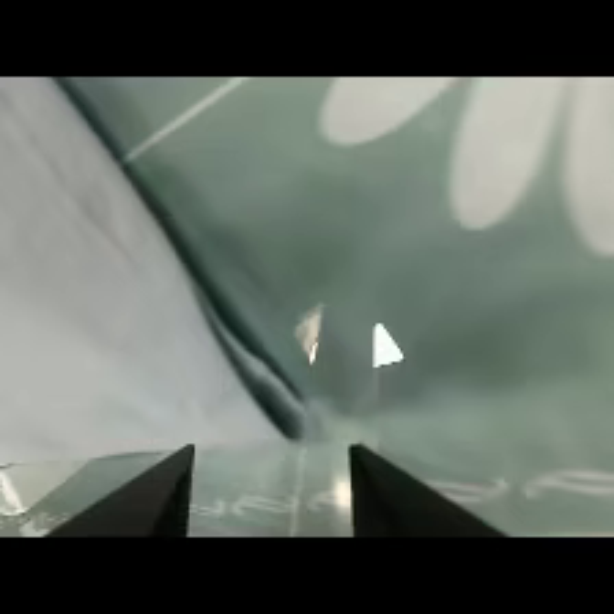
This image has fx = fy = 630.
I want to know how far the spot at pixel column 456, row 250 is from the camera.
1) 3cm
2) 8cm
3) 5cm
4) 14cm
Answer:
4
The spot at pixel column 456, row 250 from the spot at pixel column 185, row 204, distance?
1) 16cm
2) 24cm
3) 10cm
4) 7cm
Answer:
4
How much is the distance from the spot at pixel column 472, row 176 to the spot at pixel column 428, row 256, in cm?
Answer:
2cm
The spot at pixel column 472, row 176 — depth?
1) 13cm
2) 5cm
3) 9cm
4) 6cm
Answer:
1
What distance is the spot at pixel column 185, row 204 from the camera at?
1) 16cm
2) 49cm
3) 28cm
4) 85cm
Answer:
1
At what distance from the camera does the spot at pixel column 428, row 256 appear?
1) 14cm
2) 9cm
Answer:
1
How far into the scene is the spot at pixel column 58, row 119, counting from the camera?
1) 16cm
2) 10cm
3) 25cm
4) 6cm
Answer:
1
